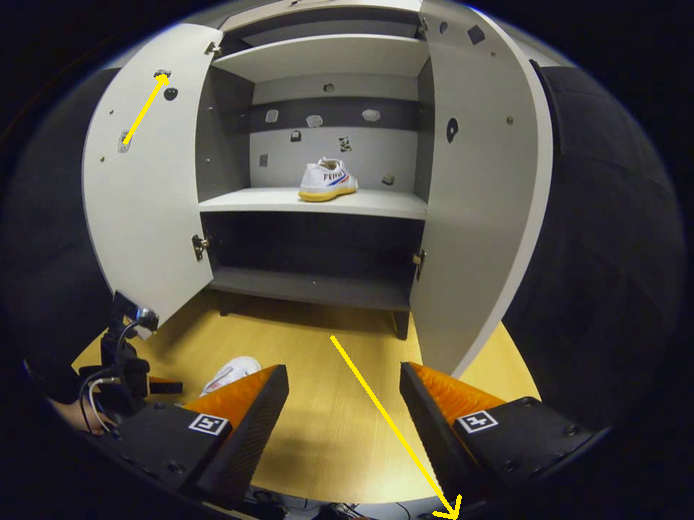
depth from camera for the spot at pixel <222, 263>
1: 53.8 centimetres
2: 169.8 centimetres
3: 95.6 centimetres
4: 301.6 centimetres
1: 53.8 centimetres
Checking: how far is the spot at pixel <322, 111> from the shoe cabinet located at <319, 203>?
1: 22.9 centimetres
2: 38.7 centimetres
2: 38.7 centimetres
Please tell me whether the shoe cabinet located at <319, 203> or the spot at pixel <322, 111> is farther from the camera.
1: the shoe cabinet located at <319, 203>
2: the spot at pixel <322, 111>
2: the spot at pixel <322, 111>
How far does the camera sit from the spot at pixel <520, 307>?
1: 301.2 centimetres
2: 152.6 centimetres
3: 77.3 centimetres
3: 77.3 centimetres
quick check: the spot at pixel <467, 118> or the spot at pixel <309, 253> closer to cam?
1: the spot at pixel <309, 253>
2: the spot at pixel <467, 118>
2: the spot at pixel <467, 118>
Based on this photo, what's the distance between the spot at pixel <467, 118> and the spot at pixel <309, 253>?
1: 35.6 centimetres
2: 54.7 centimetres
2: 54.7 centimetres
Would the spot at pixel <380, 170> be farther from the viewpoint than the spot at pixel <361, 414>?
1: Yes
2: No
1: Yes
